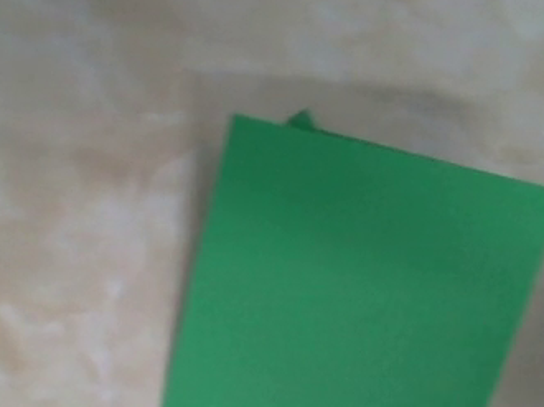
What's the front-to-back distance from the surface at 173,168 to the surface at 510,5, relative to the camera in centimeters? 4.7 cm
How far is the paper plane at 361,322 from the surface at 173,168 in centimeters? 7.5 cm
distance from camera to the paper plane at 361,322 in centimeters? 19.6 cm
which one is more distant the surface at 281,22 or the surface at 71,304 The surface at 281,22
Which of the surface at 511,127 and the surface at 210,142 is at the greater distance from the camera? The surface at 511,127
